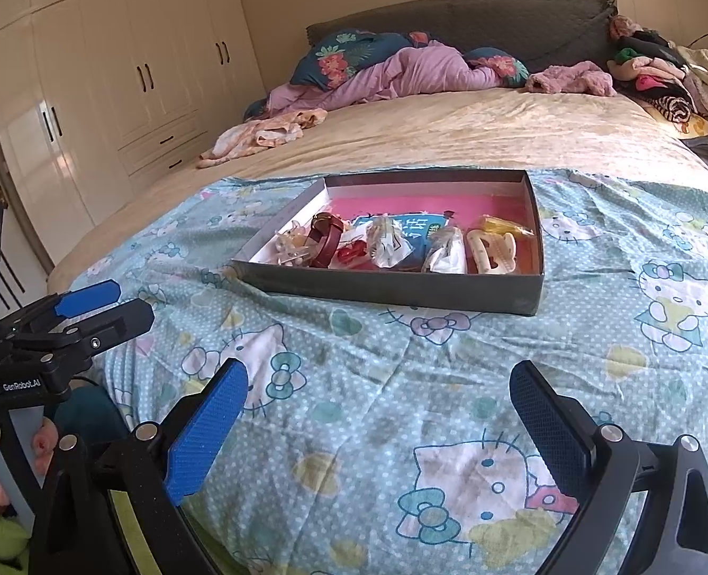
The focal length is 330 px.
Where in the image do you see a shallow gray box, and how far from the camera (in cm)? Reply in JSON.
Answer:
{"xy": [398, 291], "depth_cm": 26.8}

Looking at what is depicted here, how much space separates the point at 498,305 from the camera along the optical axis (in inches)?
9.40

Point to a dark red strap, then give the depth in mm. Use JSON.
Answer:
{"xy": [326, 238], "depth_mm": 321}

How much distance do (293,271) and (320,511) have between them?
0.672 feet

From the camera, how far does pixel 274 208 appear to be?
20.10 inches

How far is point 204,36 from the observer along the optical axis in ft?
6.161

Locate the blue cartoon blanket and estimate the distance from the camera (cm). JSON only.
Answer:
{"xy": [620, 392], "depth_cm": 15.4}

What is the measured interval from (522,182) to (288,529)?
442 mm

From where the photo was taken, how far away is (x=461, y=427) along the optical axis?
0.187m

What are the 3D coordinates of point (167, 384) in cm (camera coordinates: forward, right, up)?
(27.3, -18.6, -9.7)

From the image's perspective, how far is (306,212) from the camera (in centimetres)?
45.4

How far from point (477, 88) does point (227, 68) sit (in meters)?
2.189

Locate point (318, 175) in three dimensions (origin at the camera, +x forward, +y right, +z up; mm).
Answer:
(599, -70, 214)

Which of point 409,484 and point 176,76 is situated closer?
point 409,484

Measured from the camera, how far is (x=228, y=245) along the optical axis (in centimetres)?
46.6

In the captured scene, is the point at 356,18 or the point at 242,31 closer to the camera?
the point at 356,18

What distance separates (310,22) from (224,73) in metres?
0.857

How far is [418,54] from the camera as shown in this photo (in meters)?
1.225

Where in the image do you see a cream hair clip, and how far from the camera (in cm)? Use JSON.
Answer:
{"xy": [493, 252], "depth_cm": 26.1}

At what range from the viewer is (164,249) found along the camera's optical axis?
20.85 inches

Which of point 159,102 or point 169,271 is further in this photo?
point 159,102

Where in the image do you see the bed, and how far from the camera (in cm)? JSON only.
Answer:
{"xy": [461, 133], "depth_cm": 65.1}
